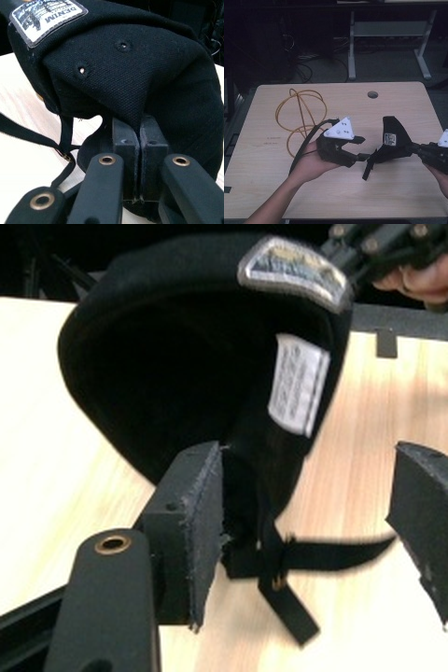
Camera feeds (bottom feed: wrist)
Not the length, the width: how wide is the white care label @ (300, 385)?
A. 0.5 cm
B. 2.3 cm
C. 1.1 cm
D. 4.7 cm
B
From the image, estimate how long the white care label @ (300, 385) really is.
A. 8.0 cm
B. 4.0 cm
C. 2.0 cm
B
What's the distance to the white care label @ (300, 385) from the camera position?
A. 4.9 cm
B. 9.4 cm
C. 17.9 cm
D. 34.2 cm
C
